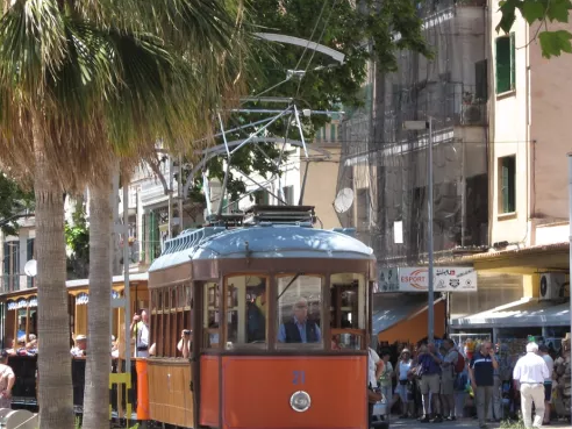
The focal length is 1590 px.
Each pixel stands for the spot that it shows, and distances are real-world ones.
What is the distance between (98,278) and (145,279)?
10.1m

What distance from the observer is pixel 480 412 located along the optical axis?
32.4 metres

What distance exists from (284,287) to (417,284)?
1967cm

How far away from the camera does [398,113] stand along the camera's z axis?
4631 cm

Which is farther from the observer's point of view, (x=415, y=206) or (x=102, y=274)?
(x=415, y=206)

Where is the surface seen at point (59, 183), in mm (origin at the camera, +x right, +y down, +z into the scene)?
(-1995, -276, 14034)

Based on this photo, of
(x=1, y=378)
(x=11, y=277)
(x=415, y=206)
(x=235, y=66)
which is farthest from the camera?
(x=11, y=277)

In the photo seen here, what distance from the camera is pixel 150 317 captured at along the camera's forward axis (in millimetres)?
24602

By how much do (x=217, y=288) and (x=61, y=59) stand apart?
7522 mm

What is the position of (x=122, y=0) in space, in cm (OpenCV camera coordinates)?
(-138, -181, 1351)

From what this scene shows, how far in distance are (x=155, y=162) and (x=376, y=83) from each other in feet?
99.5

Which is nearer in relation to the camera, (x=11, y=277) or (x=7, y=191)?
(x=7, y=191)

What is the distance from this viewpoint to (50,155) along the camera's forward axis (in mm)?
13770

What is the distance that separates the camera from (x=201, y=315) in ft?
69.0

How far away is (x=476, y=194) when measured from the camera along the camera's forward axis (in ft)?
139

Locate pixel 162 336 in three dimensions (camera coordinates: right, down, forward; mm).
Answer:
(-1841, 1814, 23543)

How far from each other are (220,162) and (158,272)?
9238 millimetres

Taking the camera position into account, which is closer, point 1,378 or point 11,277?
point 1,378

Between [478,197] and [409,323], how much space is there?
4551mm

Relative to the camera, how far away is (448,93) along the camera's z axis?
142ft

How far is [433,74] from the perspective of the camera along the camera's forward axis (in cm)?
4415

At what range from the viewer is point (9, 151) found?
14363mm

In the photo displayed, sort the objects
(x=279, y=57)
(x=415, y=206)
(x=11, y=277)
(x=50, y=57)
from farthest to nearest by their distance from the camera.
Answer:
(x=11, y=277) > (x=415, y=206) > (x=279, y=57) > (x=50, y=57)
